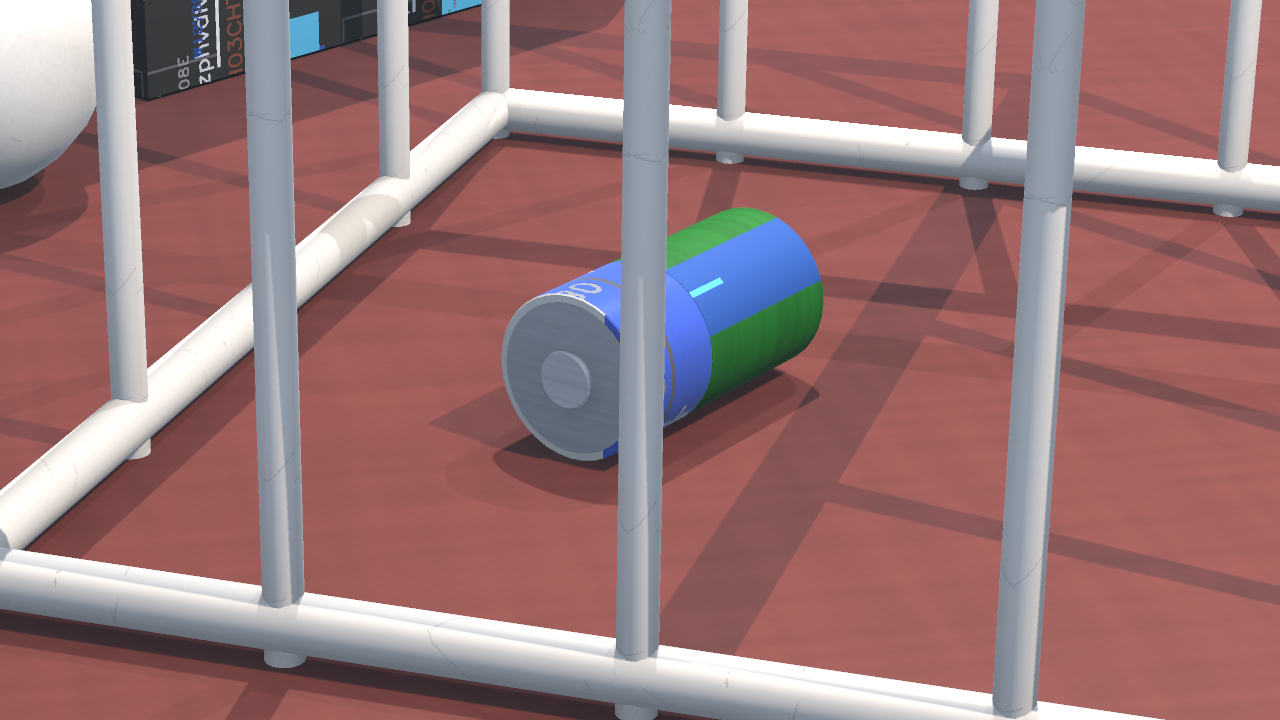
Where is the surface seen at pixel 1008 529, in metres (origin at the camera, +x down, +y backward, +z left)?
(0.020, -0.372, -0.043)

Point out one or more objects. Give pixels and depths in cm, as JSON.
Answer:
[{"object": "battery", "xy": [712, 330], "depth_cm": 47.3}]

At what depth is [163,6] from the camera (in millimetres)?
632

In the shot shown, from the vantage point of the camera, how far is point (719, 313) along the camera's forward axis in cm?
47.5

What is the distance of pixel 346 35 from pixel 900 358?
20.6cm

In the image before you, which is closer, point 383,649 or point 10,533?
point 383,649

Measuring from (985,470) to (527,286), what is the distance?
104mm

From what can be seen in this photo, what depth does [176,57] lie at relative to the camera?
638 mm

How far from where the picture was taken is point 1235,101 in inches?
22.52

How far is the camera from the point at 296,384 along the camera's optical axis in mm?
395

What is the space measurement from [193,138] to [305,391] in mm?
133

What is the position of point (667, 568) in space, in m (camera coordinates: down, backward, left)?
(0.029, -0.437, -0.004)

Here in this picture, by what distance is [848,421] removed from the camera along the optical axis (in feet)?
1.597

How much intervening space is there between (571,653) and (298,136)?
0.244 m

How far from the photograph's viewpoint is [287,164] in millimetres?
384

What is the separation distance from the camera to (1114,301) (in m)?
0.538

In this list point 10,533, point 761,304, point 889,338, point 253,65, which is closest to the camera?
point 253,65

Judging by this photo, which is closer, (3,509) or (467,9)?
(3,509)
